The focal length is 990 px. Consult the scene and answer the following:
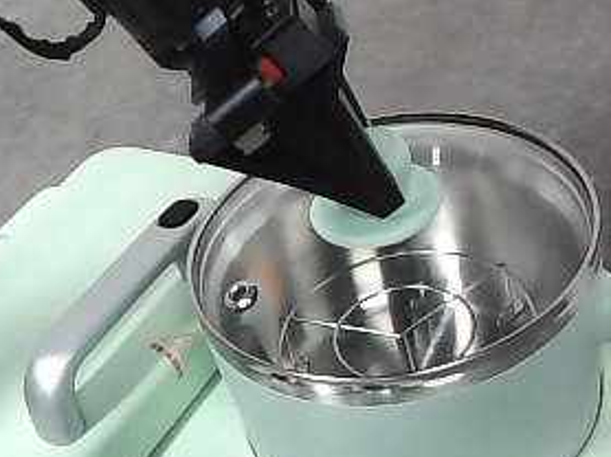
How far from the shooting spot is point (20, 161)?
2.594ft

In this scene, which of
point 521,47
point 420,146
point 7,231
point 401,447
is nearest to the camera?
point 401,447

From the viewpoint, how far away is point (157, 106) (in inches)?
31.68

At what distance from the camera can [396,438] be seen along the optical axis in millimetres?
354

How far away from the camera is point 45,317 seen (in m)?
0.49

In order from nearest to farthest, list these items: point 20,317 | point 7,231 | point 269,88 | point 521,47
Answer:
point 269,88 < point 20,317 < point 7,231 < point 521,47

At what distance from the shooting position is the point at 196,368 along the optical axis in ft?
1.51

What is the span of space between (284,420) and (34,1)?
2.583 feet

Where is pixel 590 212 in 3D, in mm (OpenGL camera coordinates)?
(99, 5, -370)

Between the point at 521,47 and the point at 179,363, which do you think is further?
the point at 521,47

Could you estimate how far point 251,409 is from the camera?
0.39m

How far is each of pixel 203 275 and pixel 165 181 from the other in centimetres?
16.8

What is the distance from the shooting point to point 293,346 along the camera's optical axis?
0.40 meters

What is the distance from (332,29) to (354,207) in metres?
0.06

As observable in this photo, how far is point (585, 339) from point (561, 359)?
16 millimetres

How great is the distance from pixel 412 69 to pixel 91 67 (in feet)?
0.99

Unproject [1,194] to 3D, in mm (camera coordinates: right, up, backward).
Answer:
(-238, 28, -759)

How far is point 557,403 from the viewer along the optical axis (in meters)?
0.37

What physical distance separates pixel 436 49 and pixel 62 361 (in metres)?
0.45

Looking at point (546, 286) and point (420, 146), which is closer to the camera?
point (546, 286)

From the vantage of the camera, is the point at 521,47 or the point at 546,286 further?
the point at 521,47

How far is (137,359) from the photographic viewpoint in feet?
1.46

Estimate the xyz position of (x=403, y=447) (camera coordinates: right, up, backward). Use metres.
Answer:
(0.035, -0.078, -0.357)
